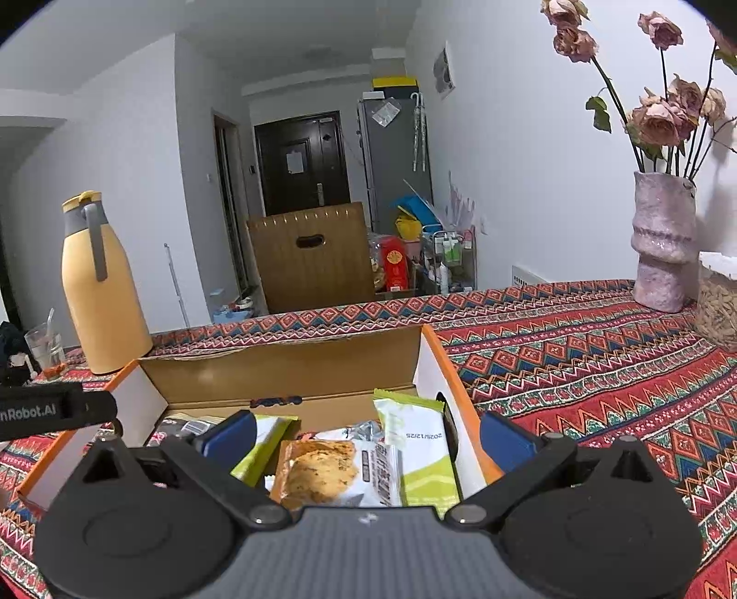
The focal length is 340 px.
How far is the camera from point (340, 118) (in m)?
3.921

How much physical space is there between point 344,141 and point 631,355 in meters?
4.585

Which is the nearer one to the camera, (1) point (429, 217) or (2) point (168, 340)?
(2) point (168, 340)

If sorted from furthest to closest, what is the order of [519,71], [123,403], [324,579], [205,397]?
[519,71], [205,397], [123,403], [324,579]

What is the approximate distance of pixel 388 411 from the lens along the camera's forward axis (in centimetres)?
24.0

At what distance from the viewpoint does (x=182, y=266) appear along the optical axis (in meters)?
2.448

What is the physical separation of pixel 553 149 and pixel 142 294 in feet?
10.034

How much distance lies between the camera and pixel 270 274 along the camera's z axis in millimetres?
1046

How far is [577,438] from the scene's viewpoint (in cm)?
24.0

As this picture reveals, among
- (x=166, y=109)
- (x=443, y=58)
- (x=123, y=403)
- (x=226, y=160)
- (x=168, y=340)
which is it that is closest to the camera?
(x=123, y=403)

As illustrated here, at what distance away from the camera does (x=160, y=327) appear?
8.630 ft

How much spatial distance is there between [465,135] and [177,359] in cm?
194.1

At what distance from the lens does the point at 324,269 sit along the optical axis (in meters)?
1.089

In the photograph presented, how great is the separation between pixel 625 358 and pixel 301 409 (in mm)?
382

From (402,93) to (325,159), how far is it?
6.410 ft

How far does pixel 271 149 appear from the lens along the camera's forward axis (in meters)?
4.065

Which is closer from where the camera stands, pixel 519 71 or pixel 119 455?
pixel 119 455

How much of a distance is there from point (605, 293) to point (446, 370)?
492 mm

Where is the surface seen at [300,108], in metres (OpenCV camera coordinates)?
(-0.935, -2.985, 3.818)

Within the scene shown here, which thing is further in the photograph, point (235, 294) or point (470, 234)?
point (235, 294)

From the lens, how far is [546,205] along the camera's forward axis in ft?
3.447

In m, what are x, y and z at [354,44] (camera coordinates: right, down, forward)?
(-0.167, -3.173, 2.789)

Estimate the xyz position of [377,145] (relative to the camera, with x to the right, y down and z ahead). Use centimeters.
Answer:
(6.7, -157.6, 260.1)
